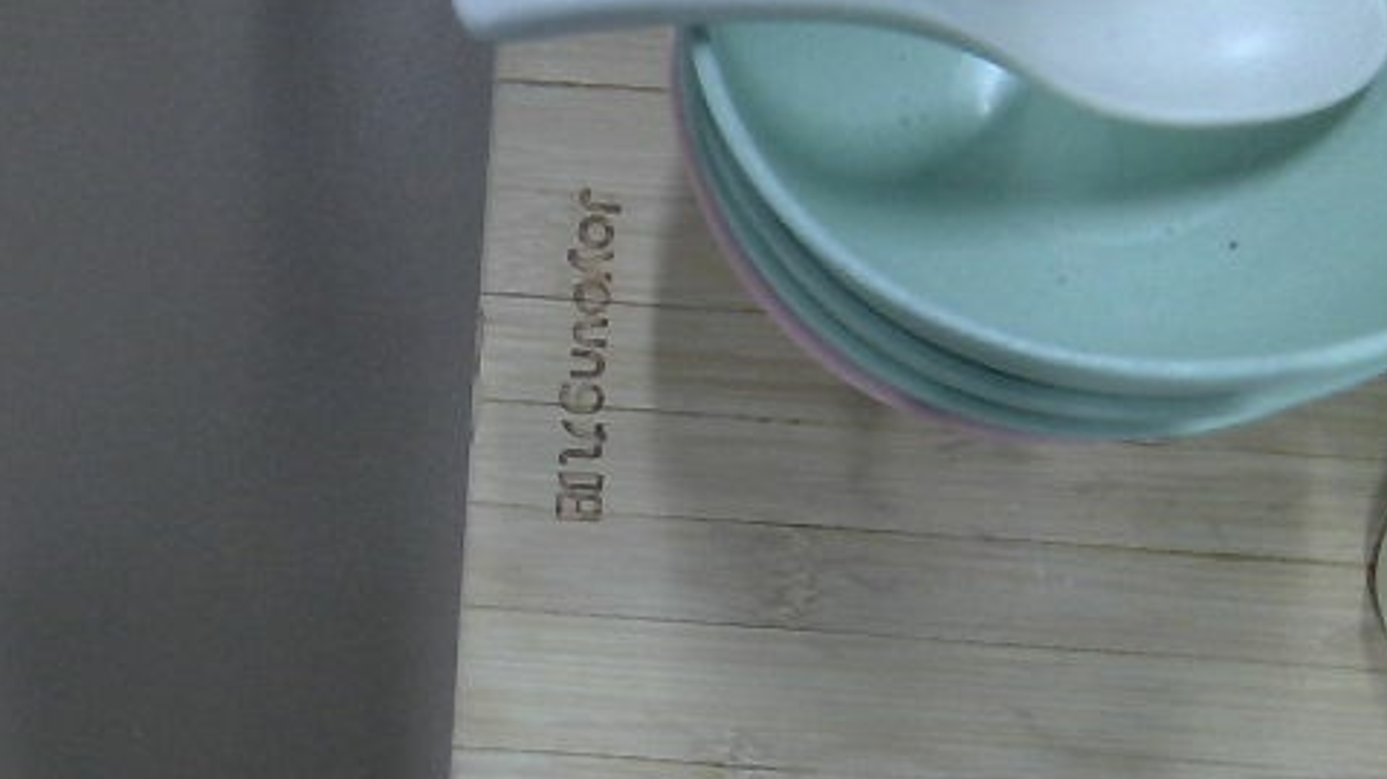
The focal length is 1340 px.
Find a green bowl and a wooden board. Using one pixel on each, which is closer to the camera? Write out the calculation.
Green bowl: pixel (1061, 244), depth ≈ 22.4 cm
Wooden board: pixel (864, 664), depth ≈ 28.8 cm
Compare the depths: 22.4 < 28.8
Closer to the camera: green bowl
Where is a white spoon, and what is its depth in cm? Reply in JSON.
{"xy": [1217, 24], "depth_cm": 21.5}
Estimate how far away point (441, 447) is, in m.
0.299
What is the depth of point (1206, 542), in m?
0.286
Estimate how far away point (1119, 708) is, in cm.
28.8
